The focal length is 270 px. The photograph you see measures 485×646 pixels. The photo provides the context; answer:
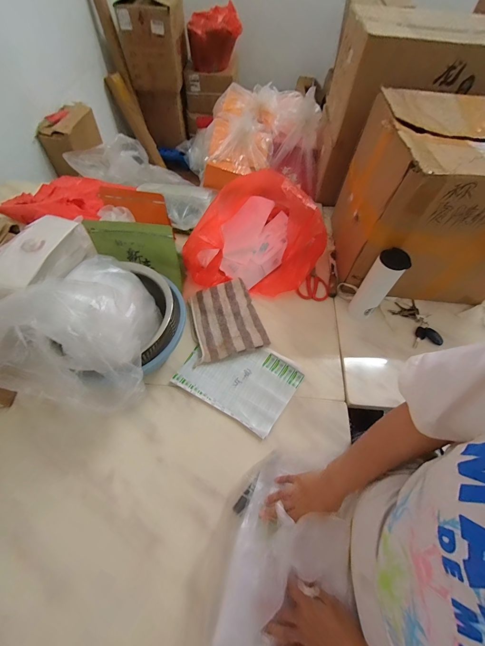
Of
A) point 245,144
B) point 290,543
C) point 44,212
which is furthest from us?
point 245,144

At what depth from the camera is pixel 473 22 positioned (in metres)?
0.81

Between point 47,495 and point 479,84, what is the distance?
4.948ft

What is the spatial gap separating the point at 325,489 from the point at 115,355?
42.8 cm

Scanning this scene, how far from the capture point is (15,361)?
0.48 m

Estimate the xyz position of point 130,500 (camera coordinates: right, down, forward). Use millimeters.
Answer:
(-223, 354, 545)

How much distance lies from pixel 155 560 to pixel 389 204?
33.00 inches

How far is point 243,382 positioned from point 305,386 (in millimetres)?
156

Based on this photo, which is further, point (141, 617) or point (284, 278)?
point (284, 278)

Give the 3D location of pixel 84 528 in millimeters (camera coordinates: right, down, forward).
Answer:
(-298, 388, 515)

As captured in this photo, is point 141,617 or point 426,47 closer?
point 141,617

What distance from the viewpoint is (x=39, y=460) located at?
1.894 ft

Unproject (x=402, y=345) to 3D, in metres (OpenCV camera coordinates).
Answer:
(0.445, 0.063, 0.761)

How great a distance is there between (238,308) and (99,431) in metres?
0.44

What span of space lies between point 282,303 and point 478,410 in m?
0.57

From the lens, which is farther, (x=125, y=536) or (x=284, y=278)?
(x=284, y=278)

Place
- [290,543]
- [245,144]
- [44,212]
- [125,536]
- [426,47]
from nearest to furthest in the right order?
[290,543] < [125,536] < [426,47] < [44,212] < [245,144]

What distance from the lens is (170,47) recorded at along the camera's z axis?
5.713 ft

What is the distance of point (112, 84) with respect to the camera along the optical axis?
6.114 feet

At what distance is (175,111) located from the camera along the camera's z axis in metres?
2.05

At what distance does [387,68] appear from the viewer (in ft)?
2.33

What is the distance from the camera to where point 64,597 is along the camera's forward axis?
460 millimetres

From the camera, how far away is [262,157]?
1.02m
